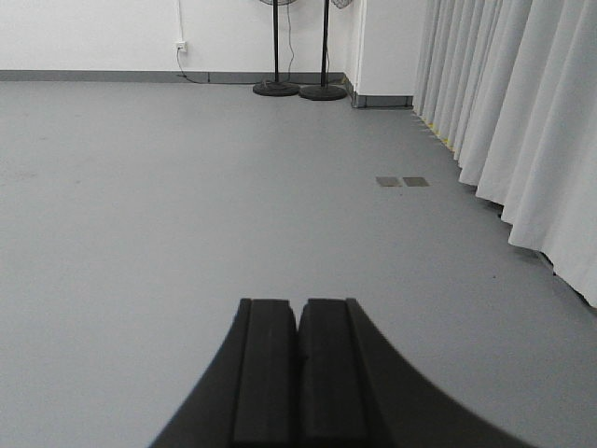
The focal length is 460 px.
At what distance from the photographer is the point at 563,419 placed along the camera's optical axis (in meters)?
1.111

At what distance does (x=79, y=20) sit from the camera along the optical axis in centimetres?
378.8

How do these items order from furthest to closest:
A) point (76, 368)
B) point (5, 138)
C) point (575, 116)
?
point (5, 138) > point (575, 116) > point (76, 368)

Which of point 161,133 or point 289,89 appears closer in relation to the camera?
point 161,133

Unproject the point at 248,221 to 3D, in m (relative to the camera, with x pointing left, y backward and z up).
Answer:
(0.216, -1.931, -0.061)

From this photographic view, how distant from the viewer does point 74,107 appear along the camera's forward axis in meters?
3.312

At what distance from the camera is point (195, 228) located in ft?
6.168

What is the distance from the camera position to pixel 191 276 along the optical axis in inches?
62.68

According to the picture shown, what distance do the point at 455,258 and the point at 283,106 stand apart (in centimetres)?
206.6

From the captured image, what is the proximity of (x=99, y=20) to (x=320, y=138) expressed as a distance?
2.280 meters

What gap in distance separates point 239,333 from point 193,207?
196.7 cm

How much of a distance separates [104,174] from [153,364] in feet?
4.450

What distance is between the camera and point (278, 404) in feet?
0.310

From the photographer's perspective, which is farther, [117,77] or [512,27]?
[117,77]

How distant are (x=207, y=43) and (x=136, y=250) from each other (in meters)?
2.644

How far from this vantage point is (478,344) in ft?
4.346

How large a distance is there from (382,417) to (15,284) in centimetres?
175.9

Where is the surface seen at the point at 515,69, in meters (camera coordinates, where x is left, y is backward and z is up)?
(-0.829, -1.813, 0.532)

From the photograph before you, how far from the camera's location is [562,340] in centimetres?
134.2

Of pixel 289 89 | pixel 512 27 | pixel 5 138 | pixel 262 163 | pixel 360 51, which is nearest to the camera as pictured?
pixel 512 27

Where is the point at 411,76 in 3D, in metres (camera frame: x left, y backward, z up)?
(-0.784, -3.290, 0.924)

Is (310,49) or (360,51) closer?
(360,51)

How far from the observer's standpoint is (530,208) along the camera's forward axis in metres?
1.630
